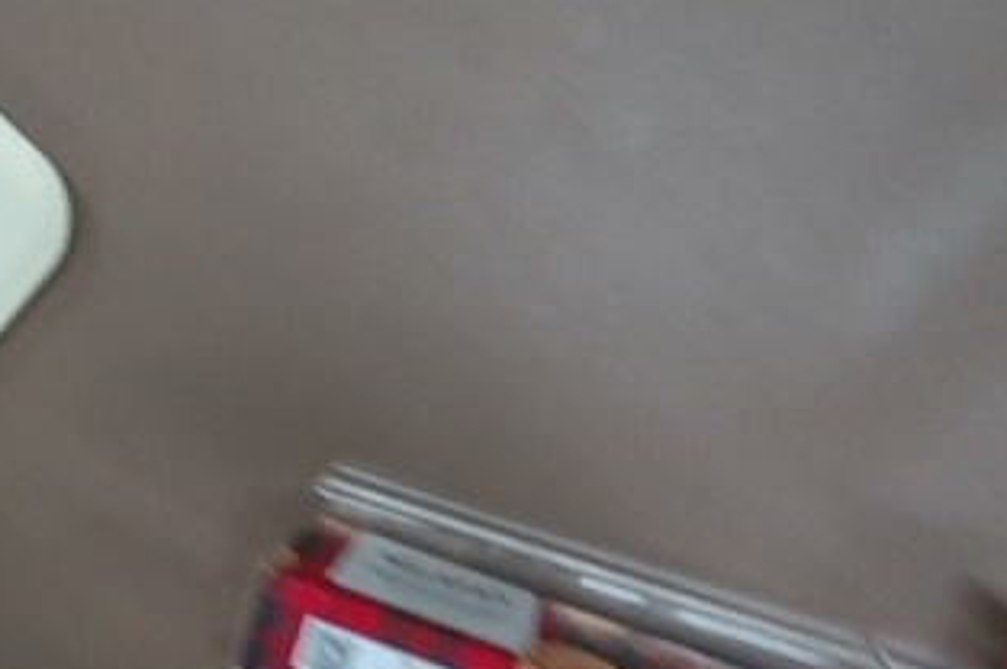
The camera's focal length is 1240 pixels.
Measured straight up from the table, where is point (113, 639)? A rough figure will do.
0 mm.
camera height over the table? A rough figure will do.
511 mm.
